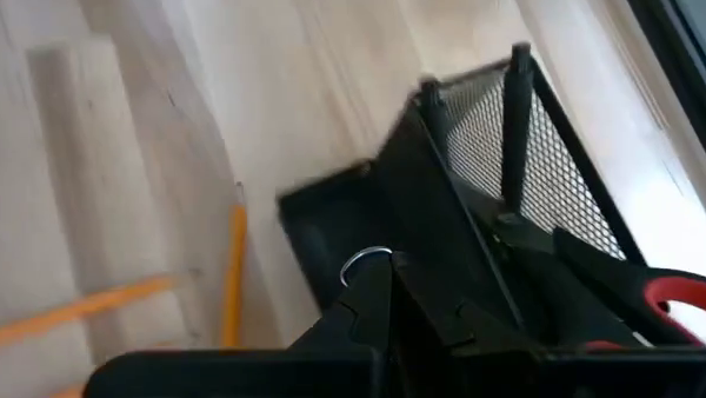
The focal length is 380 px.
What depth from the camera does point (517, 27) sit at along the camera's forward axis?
0.274m

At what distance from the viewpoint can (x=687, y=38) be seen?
0.287 meters

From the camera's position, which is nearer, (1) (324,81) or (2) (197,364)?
(2) (197,364)

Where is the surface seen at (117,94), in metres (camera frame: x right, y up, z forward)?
(-0.133, 0.059, 0.215)

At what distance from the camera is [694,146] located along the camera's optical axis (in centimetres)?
27.4

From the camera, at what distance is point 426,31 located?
26.0 cm

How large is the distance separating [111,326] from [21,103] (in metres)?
0.130

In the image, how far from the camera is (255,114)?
0.739 feet

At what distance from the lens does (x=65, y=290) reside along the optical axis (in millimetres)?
188

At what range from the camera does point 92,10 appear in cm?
22.4

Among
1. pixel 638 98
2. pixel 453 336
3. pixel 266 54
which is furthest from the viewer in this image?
pixel 638 98

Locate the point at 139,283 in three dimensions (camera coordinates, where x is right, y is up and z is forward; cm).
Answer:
(-10.9, -4.3, 19.4)

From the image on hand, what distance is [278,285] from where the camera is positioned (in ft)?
0.671

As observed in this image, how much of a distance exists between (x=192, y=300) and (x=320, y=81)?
145 millimetres

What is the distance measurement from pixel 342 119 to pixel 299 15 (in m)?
0.076

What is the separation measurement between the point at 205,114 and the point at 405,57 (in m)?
0.132

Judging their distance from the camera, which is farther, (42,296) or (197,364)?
(42,296)

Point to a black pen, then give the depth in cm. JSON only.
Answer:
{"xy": [518, 118], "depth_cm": 14.4}
